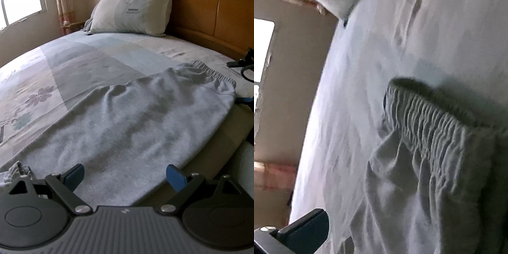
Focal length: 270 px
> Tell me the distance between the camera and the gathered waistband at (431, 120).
165 mm
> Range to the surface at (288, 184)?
2965 mm
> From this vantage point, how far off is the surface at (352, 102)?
603 mm
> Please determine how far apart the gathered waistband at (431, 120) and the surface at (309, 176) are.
981 mm
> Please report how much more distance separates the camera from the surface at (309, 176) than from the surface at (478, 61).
856 mm
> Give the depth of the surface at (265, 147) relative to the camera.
2935 mm
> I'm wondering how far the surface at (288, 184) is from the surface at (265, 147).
496 mm
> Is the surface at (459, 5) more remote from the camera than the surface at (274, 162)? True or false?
false
